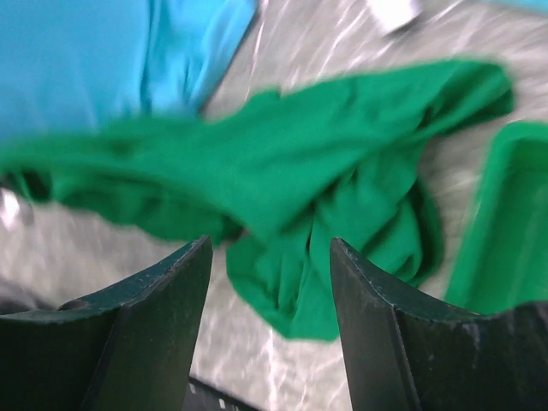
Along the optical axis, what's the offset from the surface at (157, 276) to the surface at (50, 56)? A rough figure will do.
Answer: around 10 in
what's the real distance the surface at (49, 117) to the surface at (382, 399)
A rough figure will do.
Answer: around 16 in
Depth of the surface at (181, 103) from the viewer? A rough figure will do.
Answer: around 14 in
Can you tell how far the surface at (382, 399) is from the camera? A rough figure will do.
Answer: around 3 in
